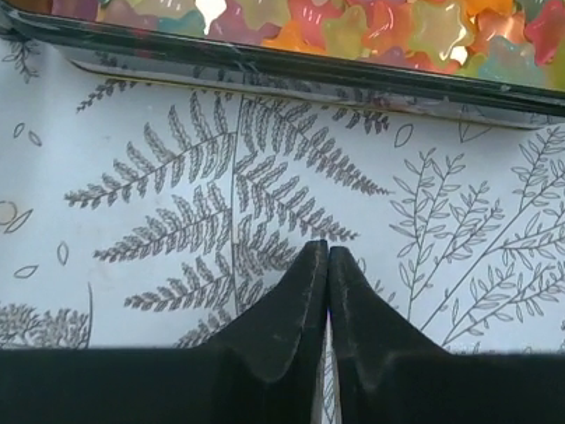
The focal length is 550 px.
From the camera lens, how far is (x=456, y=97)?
13.7 centimetres

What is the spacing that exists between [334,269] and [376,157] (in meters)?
0.071

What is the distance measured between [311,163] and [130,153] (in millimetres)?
57

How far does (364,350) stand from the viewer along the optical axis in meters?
0.077

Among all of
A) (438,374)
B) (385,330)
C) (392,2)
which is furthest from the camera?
(392,2)

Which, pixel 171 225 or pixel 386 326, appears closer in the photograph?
pixel 386 326

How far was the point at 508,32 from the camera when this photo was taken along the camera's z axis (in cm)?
17.0

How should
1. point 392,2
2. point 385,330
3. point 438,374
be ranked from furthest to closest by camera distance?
point 392,2 > point 385,330 > point 438,374

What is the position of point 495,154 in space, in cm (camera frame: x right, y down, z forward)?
(7.4, -2.0, 18.5)

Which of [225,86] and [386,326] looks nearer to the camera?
[386,326]

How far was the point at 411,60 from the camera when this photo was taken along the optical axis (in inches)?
6.42

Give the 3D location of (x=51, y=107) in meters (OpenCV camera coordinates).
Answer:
(-0.072, -0.033, 0.176)

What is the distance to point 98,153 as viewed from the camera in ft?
0.582

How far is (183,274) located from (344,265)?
0.072m

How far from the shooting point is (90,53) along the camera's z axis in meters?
0.153

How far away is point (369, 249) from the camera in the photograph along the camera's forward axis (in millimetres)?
184

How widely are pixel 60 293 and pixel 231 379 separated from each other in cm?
15.9

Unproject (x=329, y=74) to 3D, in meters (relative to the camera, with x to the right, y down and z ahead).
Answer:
(0.012, -0.034, 0.133)

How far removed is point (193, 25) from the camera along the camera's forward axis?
0.163 meters

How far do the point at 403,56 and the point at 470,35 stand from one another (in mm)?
23

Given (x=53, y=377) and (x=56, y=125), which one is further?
(x=56, y=125)

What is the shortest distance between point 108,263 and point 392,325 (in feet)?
0.377

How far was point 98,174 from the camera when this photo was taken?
0.178 meters
